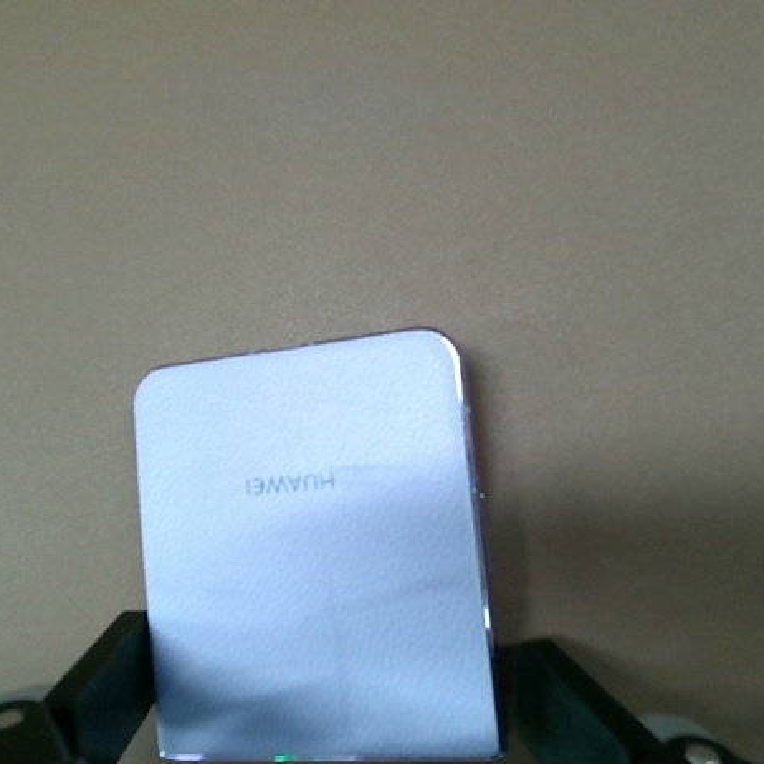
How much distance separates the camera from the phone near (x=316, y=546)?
Looks like 13.1 cm.

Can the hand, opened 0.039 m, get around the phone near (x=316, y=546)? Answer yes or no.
no

